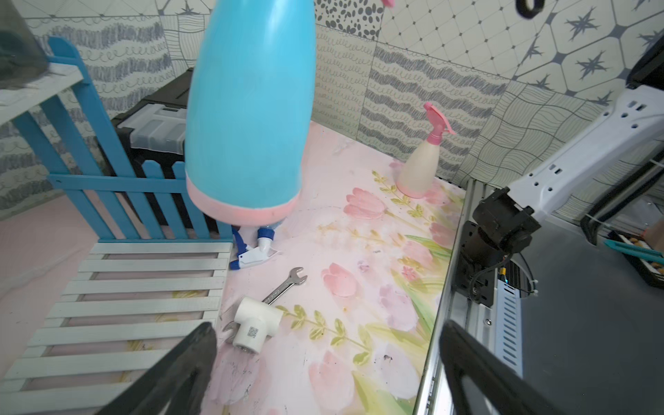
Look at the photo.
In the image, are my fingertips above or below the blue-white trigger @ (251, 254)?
below

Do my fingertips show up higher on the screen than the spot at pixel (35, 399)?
yes

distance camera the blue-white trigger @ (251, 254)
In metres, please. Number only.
0.408

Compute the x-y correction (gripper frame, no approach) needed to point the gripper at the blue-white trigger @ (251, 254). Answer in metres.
left: 0.134; down: 0.173

